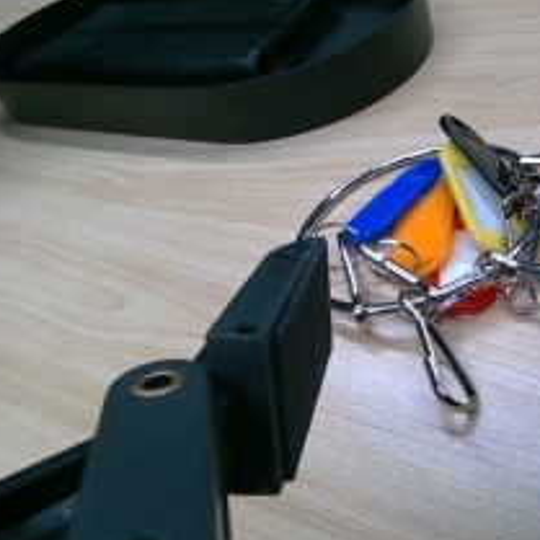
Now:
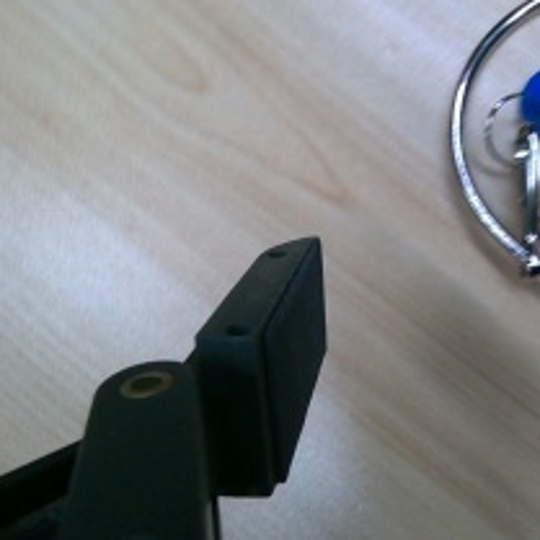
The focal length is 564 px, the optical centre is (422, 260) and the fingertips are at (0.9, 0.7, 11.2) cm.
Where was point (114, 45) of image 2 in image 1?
[64, 303]
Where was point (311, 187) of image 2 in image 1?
[196, 335]
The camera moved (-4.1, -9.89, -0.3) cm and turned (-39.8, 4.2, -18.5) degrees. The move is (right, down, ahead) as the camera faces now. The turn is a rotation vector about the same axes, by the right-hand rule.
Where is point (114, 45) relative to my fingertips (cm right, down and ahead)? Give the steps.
Match in image 1: (64, 303)
Lens distortion: small
Corrected for the turn = (64, 303) rotated by (39.8, -4.2, 18.5) degrees = (-46, -343)
Disparity in y = -343 - 45 = -388 px
Pixels from centre = -343 - 260 = -603 px
Depth = (focal length * move down - pixels from centre * move ahead) / disparity = (564 * (-9.89) - (-603) * (-0.3)) / (-388) = (-5577.96 - 180.9) / (-388) = -5758.86 / (-388) = 14.8 cm
Right of the camera = (x - centre x) * depth / focal length = (114 - 422) * 14.8 / 564 = -8.1 cm
Down from the camera = (y - centre y) * depth / focal length = (45 - 260) * 14.8 / 564 = -5.6 cm
From the fingertips = (right, down, depth) - fingertips = (-8.1, -5.6, 14.8) - (0.9, 0.7, 11.2) = (-9.0, -6.3, 3.6) cm
Would the fingertips close on that exact spot? no
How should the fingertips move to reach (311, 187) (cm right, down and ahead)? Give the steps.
Match in image 1: (196, 335)
Lens distortion: small
Corrected for the turn = (196, 335) rotated by (39.8, -4.2, 18.5) degrees = (146, -210)
Disparity in y = -210 - 187 = -397 px
Pixels from centre = -210 - 260 = -470 px
Depth = (focal length * move down - pixels from centre * move ahead) / disparity = (564 * (-9.89) - (-470) * (-0.3)) / (-397) = (-5577.96 - 141) / (-397) = -5718.96 / (-397) = 14.4 cm
Right of the camera = (x - centre x) * depth / focal length = (311 - 422) * 14.4 / 564 = -2.8 cm
Down from the camera = (y - centre y) * depth / focal length = (187 - 260) * 14.4 / 564 = -1.9 cm
From the fingertips = (right, down, depth) - fingertips = (-2.8, -1.9, 14.4) - (0.9, 0.7, 11.2) = (-3.7, -2.6, 3.2) cm
Would the fingertips close on that exact spot? no
